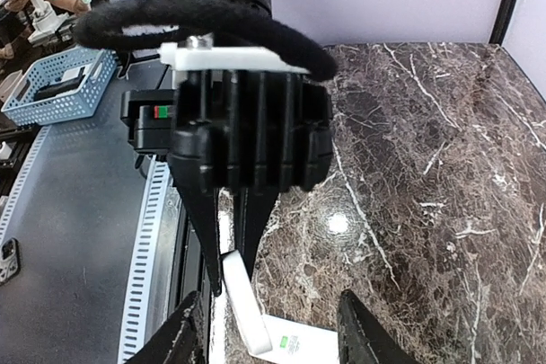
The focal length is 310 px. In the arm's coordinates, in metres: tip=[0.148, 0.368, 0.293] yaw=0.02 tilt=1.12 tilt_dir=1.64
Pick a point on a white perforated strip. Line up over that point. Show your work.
White perforated strip: pixel (132, 332)
Spot straight below the gripper: (294, 341)
Error right in the picture: about -0.215 m
Error up in the picture: about -0.003 m
Picture right, in the arm's axes = (cos(yaw), sin(yaw)) = (cos(0.02), sin(0.02)) = (1.000, 0.020)
Picture up, in the arm's axes = (-sin(yaw), cos(yaw)) = (-0.020, 1.000)
Move = error right * picture right + error up * picture up = -0.215 * (1.000, 0.020) + (-0.003) * (-0.020, 1.000) = (-0.215, -0.007) m
Goal = tip + move = (0.148, 0.368) + (-0.215, -0.007) = (-0.067, 0.361) m
Length of the move = sqrt((-0.215)^2 + (-0.007)^2) = 0.215 m
Lined up already (within 0.02 m)? 0.215 >= 0.02, so no
